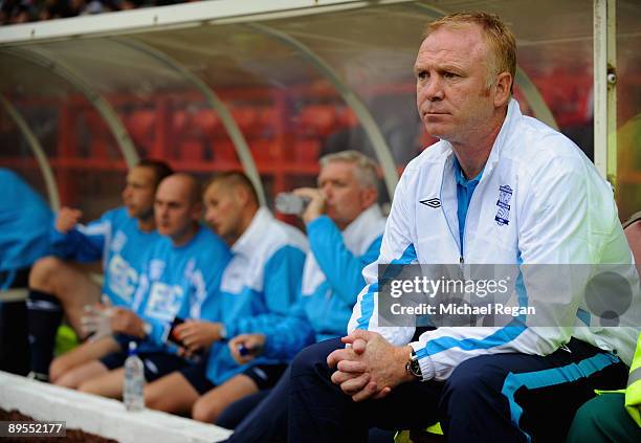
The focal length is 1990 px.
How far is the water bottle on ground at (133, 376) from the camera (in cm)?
932.0
